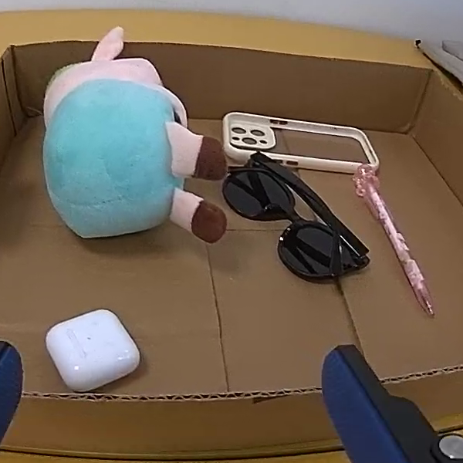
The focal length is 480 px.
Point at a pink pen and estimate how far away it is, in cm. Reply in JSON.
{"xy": [397, 235], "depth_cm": 32.7}
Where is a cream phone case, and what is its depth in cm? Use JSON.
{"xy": [299, 140], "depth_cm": 44.1}
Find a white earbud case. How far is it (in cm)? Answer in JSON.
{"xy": [93, 349], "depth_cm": 23.0}
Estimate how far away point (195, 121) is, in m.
0.458
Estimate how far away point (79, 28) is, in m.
0.700
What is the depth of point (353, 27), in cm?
82.1
